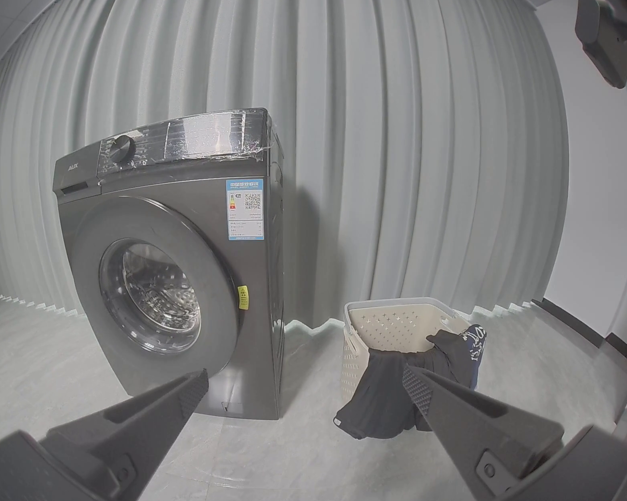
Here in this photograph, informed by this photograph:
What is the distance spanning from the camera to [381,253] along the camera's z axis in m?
1.04

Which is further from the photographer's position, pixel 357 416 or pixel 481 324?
pixel 481 324

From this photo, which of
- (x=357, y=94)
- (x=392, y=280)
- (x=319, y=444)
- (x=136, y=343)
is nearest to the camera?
(x=136, y=343)

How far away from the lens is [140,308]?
1.581ft

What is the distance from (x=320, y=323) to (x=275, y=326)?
65.0cm

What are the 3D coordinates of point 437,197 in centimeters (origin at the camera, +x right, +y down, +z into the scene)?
(61.7, -27.0, 94.7)

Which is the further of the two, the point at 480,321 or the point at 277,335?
the point at 480,321

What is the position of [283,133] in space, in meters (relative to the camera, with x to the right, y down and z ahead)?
(-0.122, -0.494, 0.810)

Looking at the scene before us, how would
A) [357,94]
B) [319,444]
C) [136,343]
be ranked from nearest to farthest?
1. [136,343]
2. [319,444]
3. [357,94]

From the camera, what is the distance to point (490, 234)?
1030mm

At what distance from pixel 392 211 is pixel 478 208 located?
0.61m

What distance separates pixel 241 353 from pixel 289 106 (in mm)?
949

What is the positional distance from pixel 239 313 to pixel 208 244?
15.8cm

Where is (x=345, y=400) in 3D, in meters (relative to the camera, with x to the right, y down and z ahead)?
(0.118, 0.509, 0.603)

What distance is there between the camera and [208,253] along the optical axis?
1.100ft

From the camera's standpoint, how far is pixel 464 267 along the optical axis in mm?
1145

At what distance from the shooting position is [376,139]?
83.5 cm

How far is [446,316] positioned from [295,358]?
639 millimetres

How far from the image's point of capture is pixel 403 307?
703 mm

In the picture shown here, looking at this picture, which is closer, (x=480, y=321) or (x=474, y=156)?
(x=474, y=156)

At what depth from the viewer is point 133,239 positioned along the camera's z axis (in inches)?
13.46

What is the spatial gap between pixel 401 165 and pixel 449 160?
26.6 centimetres

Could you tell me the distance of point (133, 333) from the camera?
1.352 ft
